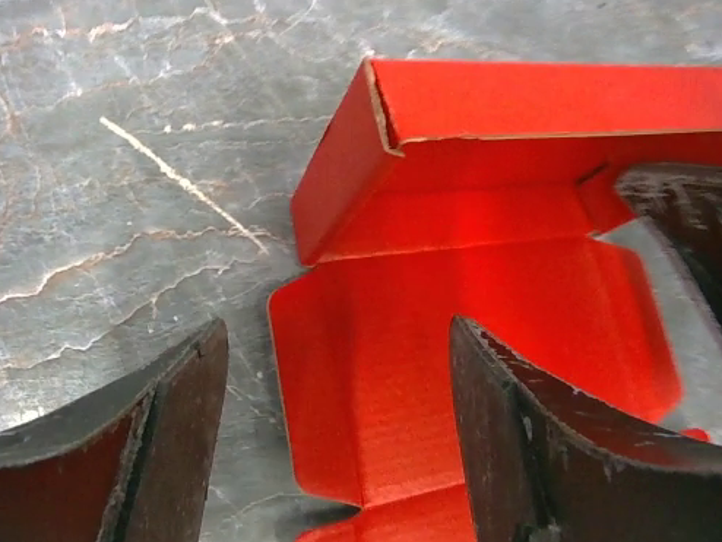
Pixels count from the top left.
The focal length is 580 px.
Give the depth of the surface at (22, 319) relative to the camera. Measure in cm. It's roughly 16.5 centimeters from the lens.
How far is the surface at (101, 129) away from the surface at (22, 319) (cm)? Straight line: 6.5 centimeters.
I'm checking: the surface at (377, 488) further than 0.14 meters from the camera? Yes
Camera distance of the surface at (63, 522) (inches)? About 2.5 inches from the camera.
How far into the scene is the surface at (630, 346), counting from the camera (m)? Somewhere near 0.219 meters.
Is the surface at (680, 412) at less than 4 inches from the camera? No
